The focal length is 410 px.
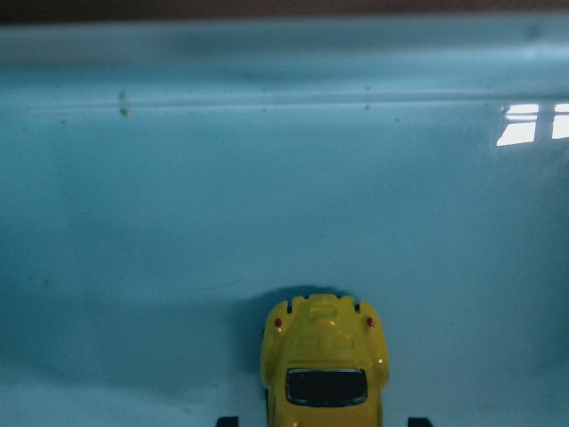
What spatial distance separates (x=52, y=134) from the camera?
0.151m

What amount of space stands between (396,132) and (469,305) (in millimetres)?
76

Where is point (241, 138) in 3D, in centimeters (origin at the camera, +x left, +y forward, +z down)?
(1.6, 15.0, -2.7)

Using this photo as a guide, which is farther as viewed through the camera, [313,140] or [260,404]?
[260,404]

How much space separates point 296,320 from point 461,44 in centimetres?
11.1

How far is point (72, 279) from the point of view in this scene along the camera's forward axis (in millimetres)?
167

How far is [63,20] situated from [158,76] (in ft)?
0.120

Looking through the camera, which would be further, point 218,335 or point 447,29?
point 218,335

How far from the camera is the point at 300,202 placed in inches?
6.12

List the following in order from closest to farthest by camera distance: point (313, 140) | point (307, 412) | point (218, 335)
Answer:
point (307, 412) < point (313, 140) < point (218, 335)

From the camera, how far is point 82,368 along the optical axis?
17.7 cm

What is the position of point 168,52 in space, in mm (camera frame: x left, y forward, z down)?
(41, 143, -56)

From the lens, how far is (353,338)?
0.140 m

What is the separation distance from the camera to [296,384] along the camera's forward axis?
0.434ft

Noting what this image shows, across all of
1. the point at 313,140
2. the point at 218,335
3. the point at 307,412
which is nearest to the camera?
the point at 307,412

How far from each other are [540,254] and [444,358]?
2.22 inches

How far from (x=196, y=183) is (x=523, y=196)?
0.399ft

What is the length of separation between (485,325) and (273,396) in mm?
92

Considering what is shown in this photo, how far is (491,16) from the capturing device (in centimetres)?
13.7

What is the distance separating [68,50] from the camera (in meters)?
0.144

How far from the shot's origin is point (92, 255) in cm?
16.4

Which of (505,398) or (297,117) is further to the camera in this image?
(505,398)

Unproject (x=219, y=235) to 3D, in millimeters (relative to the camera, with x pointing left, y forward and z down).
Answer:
(26, 160, 9)
